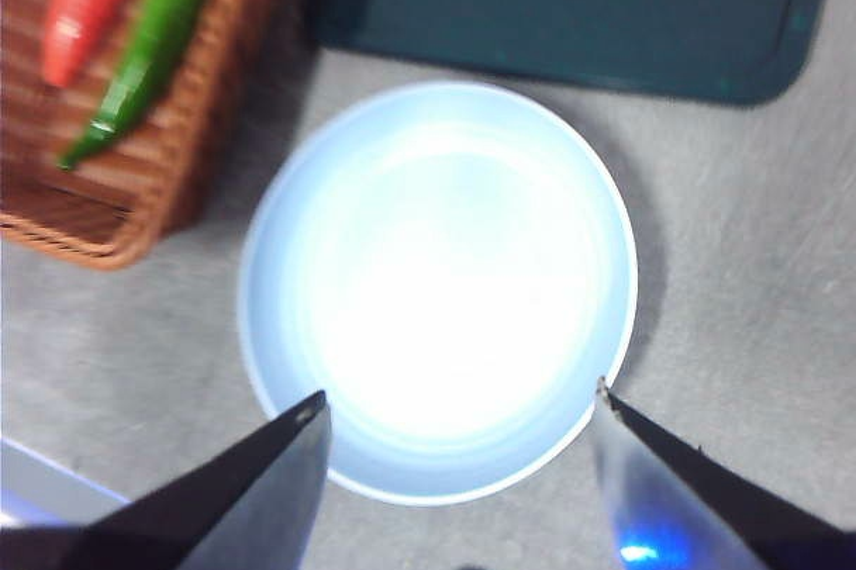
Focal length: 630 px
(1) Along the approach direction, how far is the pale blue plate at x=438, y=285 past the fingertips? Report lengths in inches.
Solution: 7.3
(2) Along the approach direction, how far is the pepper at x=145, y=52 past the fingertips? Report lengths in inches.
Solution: 10.2
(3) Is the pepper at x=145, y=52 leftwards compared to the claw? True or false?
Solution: true
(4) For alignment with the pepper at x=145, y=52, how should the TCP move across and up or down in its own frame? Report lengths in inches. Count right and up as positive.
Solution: [-6.8, 2.6]
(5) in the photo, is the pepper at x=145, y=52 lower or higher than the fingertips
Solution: higher
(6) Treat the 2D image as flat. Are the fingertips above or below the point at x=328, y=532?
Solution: above
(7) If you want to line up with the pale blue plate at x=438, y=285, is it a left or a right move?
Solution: left
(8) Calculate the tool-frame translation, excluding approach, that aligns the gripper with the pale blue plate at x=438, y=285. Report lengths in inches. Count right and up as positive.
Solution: [-0.4, -1.7]
